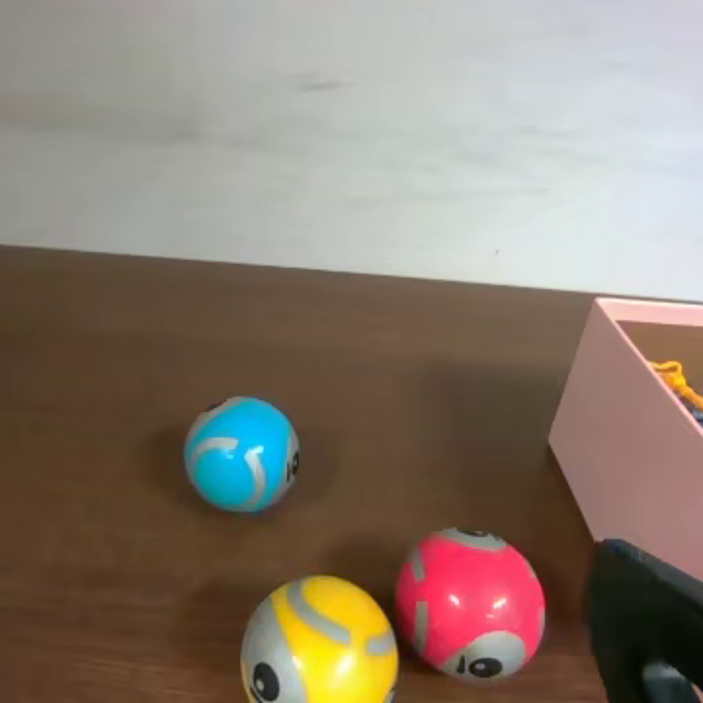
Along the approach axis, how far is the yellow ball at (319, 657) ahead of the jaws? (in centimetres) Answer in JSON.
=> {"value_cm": 7.9}
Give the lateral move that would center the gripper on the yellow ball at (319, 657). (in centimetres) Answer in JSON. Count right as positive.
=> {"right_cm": 1.1}
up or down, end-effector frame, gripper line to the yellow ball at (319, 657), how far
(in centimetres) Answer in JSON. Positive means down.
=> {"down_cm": 11.8}
